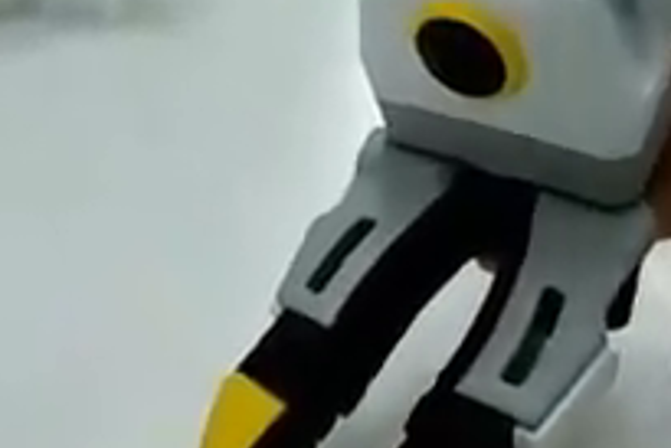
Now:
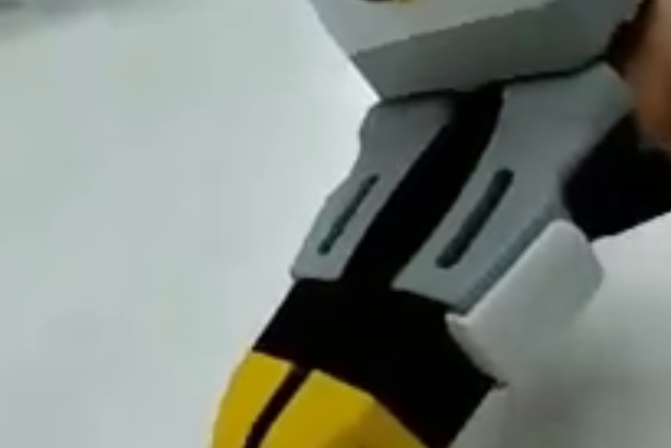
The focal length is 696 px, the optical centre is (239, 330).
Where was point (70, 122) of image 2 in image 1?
[89, 134]
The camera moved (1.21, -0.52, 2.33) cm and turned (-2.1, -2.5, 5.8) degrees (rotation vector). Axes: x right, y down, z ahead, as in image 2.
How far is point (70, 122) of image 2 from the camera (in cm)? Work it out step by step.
In image 1: (89, 134)
Lens distortion: too large to triangulate
Depth: about 38.9 cm
